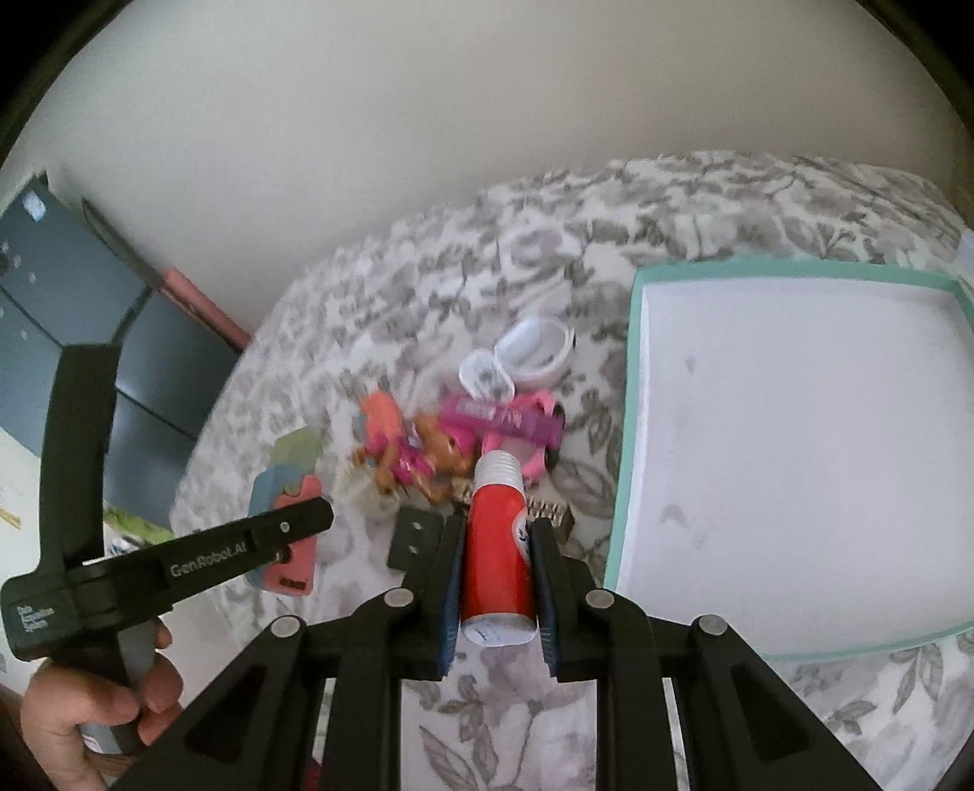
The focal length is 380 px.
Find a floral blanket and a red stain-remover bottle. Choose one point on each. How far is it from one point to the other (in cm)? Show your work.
Floral blanket: pixel (400, 306), depth ≈ 42.2 cm
Red stain-remover bottle: pixel (498, 594), depth ≈ 8.9 cm
Gap in the image plane ≈ 21.9 cm
Depth gap = 42.2 − 8.9 = 33.3 cm
Total distance = √(gap in the image plane² + depth gap²) = √(21.9² + 33.3²) = 39.9 cm
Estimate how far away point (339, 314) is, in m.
0.51
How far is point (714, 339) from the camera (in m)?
0.21
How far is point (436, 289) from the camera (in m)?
0.37
